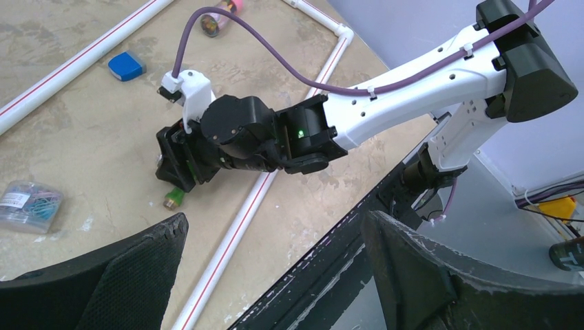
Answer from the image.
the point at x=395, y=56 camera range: 84.3 cm
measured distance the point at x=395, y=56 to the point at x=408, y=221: 48.8 cm
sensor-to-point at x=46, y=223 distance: 38.4 cm
